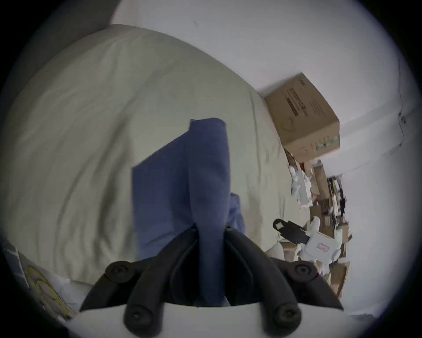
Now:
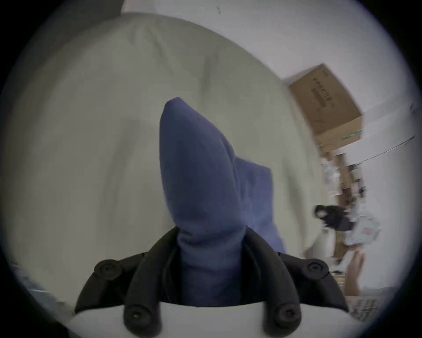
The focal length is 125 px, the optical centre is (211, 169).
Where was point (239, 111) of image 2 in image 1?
[158, 111]
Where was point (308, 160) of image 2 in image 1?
[260, 165]
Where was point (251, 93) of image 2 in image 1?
[188, 96]
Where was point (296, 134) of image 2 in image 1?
[247, 138]
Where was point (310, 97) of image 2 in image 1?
[283, 107]
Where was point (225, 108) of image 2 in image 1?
[142, 109]
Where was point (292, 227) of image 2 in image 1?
hidden
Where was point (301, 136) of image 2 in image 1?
[257, 141]
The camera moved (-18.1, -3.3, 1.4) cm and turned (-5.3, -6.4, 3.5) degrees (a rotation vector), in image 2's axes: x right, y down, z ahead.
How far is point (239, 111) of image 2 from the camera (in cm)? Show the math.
In image 1: (158, 111)
Lens distortion: too large to triangulate
Depth by eye ≈ 26.7 cm
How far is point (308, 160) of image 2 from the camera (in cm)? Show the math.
In image 1: (260, 165)
Lens distortion: too large to triangulate
Depth by eye ≈ 45.1 cm
